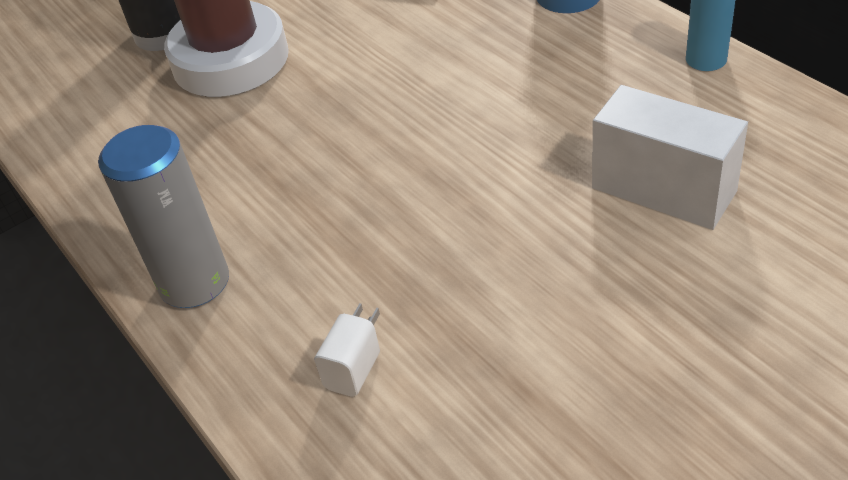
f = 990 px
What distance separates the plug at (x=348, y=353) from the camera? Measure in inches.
roughly 24.5 inches
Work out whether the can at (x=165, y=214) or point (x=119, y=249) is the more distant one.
point (x=119, y=249)
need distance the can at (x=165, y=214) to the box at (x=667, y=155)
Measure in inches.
roughly 13.5 inches
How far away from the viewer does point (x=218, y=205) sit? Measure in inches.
roughly 31.0 inches
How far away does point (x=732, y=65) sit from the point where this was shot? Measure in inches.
roughly 32.8 inches
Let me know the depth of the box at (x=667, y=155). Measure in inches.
roughly 27.0 inches
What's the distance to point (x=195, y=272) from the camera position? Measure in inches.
roughly 27.1 inches
